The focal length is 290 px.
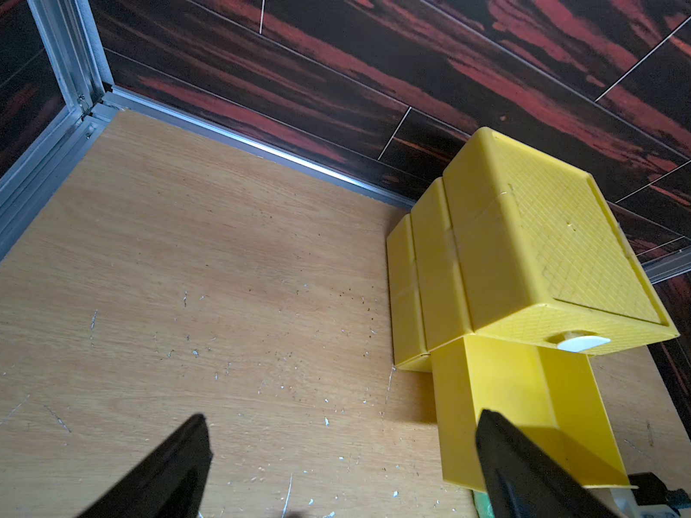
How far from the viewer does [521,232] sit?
0.258m

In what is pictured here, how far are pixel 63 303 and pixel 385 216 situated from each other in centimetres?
45.4

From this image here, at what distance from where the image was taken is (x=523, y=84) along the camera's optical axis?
38.8 centimetres

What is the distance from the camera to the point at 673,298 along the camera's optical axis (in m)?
0.674

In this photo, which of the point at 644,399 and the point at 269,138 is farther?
the point at 644,399

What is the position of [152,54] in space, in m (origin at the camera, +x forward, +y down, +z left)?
(0.390, -0.259, 0.261)

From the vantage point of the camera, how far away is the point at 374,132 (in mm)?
465

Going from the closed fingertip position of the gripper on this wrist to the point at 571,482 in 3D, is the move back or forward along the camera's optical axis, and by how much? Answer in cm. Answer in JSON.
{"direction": "back", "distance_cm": 2.6}

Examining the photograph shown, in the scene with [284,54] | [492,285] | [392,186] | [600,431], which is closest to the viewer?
[492,285]

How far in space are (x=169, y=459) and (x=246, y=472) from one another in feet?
0.876

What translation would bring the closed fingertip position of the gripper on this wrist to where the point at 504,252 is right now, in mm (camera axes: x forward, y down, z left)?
(164, -57, -141)

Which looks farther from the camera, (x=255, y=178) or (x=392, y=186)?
(x=392, y=186)

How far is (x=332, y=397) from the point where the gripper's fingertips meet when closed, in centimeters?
27.8

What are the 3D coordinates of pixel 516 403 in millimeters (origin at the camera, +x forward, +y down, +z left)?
(350, 162, -204)

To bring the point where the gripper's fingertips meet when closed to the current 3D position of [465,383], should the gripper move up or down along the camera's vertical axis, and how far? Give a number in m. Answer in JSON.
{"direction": "down", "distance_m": 0.060}

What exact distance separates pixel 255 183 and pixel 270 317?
0.688 ft

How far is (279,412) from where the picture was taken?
32.2cm

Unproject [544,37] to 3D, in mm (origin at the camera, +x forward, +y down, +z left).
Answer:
(342, -240, -230)

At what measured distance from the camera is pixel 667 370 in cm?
65.3

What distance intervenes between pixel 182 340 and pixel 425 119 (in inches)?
16.91

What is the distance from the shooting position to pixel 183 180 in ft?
1.354

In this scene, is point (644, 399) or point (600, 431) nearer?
point (600, 431)

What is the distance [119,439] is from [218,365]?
99 millimetres

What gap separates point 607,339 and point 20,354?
1.785 feet

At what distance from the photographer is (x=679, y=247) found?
658 millimetres

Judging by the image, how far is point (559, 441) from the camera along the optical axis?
1.131 ft

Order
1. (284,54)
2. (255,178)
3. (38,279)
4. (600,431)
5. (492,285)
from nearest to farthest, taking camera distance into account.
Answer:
1. (492,285)
2. (38,279)
3. (600,431)
4. (284,54)
5. (255,178)
